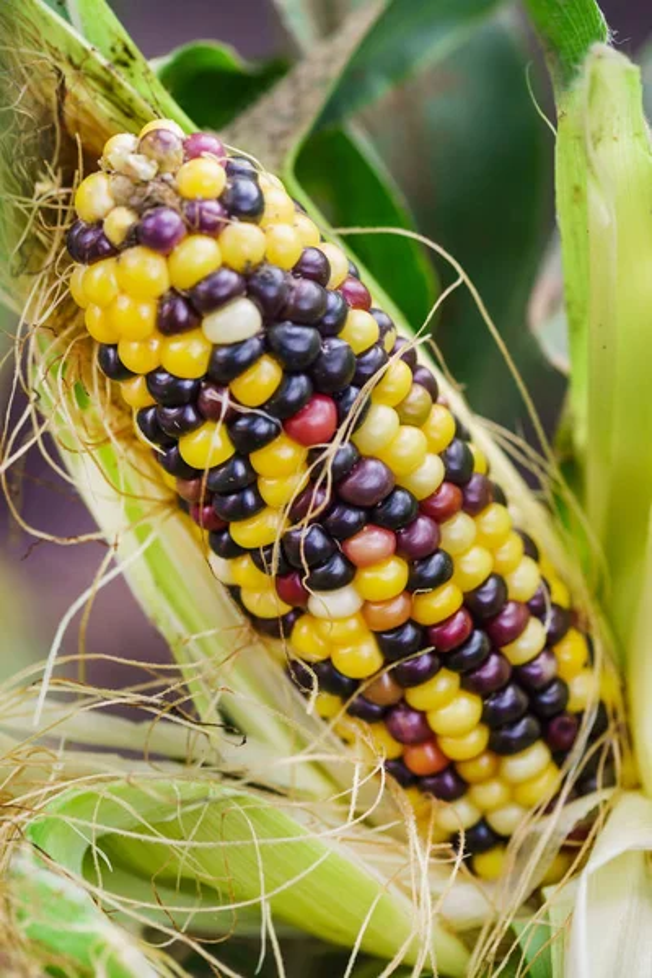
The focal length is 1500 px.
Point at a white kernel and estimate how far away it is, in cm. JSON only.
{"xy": [233, 321], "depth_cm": 22.7}
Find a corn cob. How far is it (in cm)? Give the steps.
Pixel: (334, 480)
Edges: (113, 140), (537, 806)
Size in pixels = √((537 − 113)² + (806 − 140)²) = 790 px
Real size ≈ 13.0 cm
Depth = focal length × real size ÷ size in pixels = 1500 × 13.0 ÷ 790 = 24.7 cm
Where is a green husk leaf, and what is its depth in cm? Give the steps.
Pixel: (238, 861)
Edges: (52, 802), (460, 942)
Size in pixels = √((460 − 52)² + (942 − 802)²) = 431 px
Real size ≈ 7.7 cm
Depth = focal length × real size ÷ size in pixels = 1500 × 7.7 ÷ 431 = 26.8 cm
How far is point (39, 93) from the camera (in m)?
0.246
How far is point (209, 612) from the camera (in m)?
0.283
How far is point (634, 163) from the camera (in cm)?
25.1
